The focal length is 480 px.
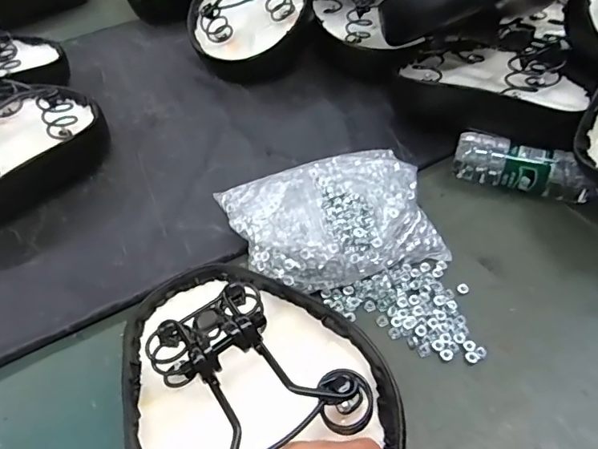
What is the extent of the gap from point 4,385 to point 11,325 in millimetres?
66

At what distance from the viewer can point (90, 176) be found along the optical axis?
0.685 metres

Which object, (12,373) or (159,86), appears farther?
(159,86)

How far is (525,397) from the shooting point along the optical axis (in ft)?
1.516

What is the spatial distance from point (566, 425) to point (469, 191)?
316 mm

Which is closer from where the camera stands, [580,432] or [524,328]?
[580,432]

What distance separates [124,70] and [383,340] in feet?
2.208

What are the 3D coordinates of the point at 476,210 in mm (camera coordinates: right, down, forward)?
(233, -18, 626)

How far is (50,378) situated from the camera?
497 millimetres

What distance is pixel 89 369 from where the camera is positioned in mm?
503

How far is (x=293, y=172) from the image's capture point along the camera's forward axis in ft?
2.065

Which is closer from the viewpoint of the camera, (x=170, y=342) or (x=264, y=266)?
(x=170, y=342)

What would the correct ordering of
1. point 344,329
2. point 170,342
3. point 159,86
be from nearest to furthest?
point 170,342
point 344,329
point 159,86

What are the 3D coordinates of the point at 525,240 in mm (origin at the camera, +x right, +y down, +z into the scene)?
(282, 20, 595)

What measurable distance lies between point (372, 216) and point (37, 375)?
1.309 feet

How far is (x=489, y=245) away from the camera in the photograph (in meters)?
0.591

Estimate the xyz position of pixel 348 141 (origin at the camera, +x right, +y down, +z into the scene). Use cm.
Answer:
(7.4, -12.5, 72.2)

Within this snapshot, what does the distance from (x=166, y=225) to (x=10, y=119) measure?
0.312 metres

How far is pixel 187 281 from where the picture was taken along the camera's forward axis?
50.6 centimetres

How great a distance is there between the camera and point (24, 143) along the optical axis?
25.48 inches

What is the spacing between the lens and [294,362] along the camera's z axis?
447mm

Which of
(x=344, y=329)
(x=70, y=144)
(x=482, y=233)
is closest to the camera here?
(x=344, y=329)

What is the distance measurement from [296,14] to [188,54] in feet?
0.749
